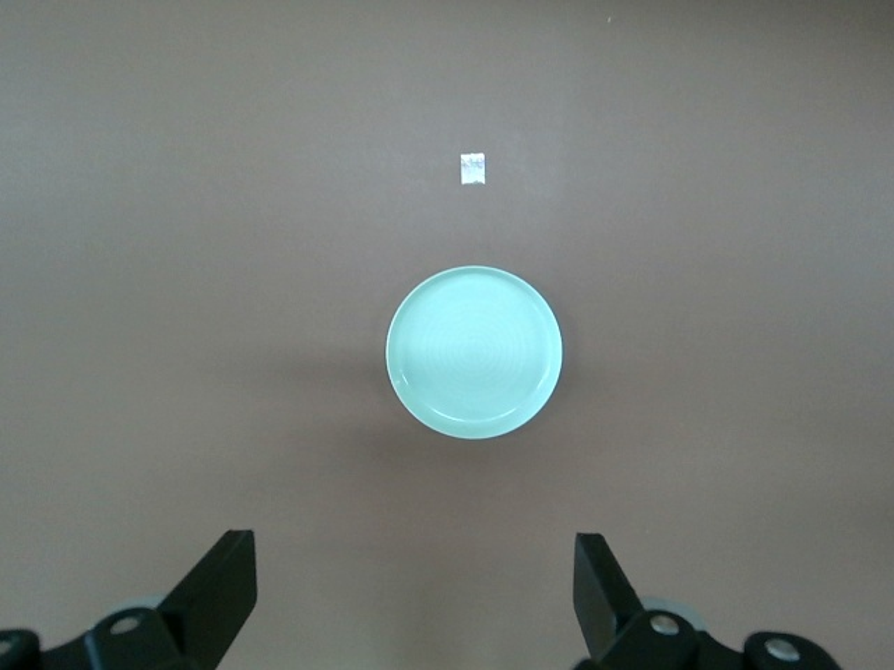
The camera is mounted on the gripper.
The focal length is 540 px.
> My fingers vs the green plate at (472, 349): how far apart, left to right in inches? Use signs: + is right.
1.3
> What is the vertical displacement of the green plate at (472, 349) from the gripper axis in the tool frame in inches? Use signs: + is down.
-0.6
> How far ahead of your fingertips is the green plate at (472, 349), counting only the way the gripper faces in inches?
16.6
